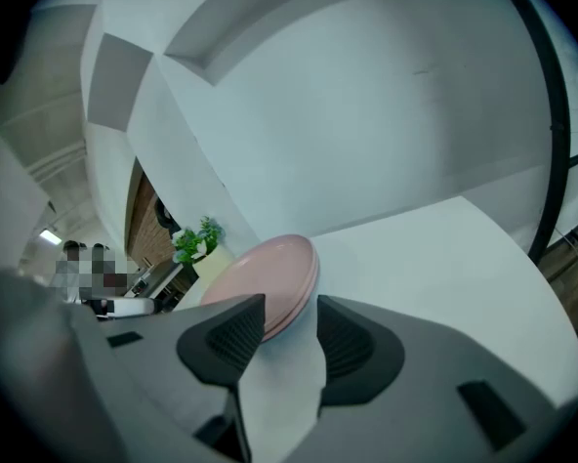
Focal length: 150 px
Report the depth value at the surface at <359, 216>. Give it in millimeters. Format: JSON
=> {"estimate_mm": 484}
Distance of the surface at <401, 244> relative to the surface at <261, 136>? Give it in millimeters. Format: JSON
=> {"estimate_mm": 396}
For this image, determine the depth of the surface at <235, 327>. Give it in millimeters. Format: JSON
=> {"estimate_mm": 78}
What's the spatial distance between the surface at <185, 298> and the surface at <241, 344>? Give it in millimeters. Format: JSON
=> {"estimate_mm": 504}
